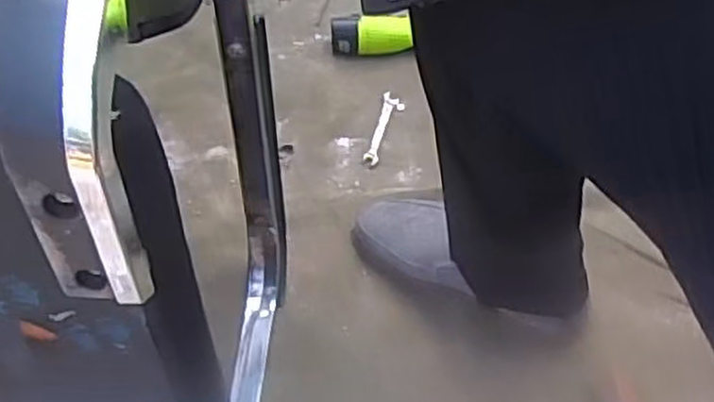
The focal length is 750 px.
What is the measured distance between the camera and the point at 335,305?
787 millimetres

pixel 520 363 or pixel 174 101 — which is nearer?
pixel 520 363

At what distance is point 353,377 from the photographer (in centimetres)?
75.7

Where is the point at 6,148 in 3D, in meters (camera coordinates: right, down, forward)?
(-0.167, -0.025, 0.360)

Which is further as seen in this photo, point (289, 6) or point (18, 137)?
point (289, 6)

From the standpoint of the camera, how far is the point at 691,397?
0.74m

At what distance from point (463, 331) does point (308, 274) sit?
17.4 cm

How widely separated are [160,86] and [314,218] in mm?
278

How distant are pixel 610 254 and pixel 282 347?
1.246 ft

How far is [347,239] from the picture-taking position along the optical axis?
2.760ft

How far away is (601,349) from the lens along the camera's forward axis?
771 mm

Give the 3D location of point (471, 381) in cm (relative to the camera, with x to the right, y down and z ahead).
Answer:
(11.4, 18.0, 74.9)

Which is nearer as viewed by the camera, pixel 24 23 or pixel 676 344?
pixel 24 23

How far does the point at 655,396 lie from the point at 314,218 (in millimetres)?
400

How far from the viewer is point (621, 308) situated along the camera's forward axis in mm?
816

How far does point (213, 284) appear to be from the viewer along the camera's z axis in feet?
2.69

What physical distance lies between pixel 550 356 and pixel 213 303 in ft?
1.16

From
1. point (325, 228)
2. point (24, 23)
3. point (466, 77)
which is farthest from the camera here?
point (325, 228)

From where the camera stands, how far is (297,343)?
0.77 m

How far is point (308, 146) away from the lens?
0.92 m

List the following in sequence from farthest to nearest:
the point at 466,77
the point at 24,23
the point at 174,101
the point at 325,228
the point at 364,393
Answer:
the point at 174,101 > the point at 325,228 > the point at 364,393 > the point at 466,77 > the point at 24,23

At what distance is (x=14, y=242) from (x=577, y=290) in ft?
1.60

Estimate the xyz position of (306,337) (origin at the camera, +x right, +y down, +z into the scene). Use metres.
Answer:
(-0.051, 0.139, 0.769)
